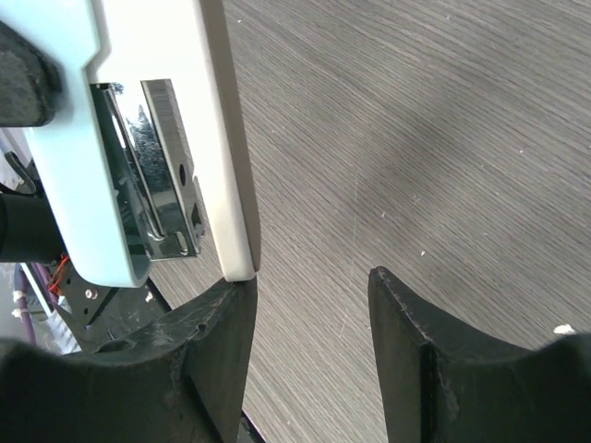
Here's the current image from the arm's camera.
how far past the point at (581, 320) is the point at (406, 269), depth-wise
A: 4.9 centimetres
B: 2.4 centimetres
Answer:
A
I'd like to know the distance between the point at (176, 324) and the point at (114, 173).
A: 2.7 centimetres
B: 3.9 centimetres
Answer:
B
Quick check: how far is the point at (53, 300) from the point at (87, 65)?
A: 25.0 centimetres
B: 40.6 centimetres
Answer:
B
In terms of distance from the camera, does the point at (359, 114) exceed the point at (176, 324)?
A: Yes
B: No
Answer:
A
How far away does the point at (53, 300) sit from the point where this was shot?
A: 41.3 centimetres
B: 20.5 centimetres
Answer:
A
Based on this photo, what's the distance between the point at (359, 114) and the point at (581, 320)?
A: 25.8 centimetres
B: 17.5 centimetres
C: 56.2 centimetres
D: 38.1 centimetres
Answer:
B
